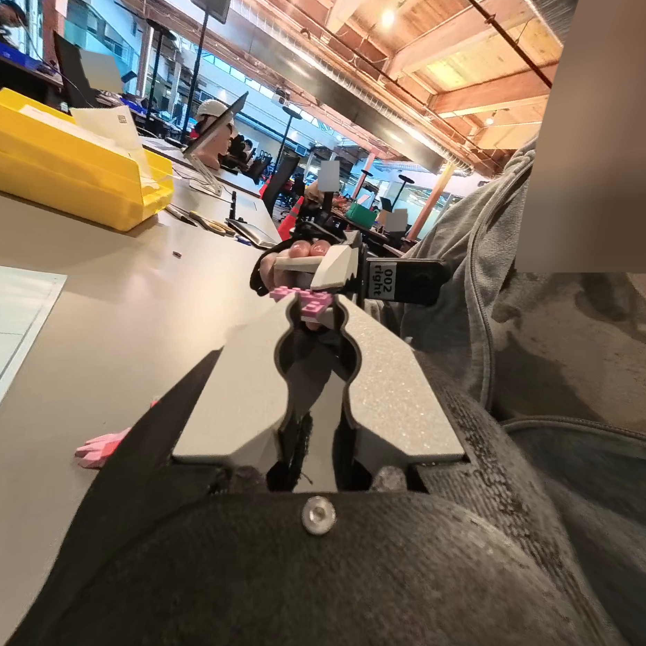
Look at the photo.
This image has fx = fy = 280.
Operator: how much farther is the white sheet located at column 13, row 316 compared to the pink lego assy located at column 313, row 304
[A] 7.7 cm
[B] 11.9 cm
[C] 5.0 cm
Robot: C
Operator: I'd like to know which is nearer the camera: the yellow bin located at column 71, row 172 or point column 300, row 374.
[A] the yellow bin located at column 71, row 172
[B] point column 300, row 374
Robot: B
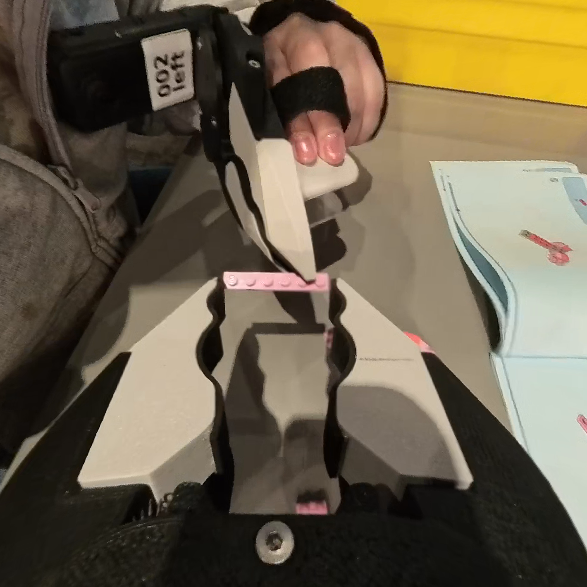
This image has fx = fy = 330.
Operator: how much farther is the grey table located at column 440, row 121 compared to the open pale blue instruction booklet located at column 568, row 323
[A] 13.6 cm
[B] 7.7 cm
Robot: A
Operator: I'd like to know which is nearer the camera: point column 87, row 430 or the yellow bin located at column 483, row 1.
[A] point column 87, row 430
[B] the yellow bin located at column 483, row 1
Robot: A
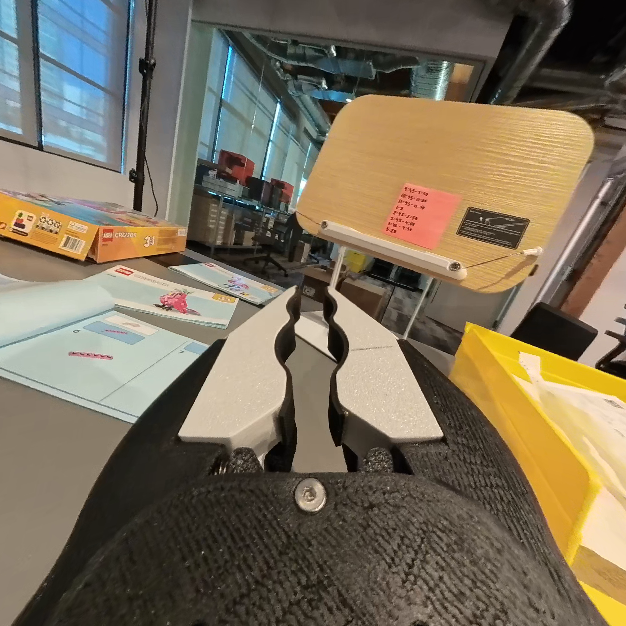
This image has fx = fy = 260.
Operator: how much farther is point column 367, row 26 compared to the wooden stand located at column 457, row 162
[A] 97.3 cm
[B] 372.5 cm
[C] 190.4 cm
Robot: C
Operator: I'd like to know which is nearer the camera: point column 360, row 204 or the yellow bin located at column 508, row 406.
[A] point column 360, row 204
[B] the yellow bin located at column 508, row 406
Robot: B
